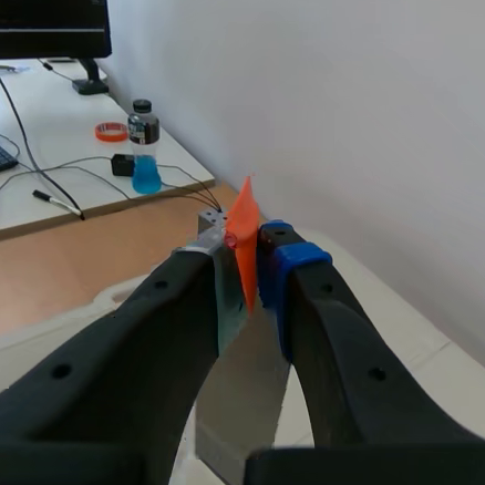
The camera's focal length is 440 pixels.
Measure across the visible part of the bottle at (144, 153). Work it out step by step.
Physical span ≈ 22.9 cm
Edges: (142, 99), (146, 192)
Span in pixels = √((146 - 142)² + (192 - 99)²) = 93 px
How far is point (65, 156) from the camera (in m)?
1.137
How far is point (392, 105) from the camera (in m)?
0.689
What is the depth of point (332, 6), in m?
0.727
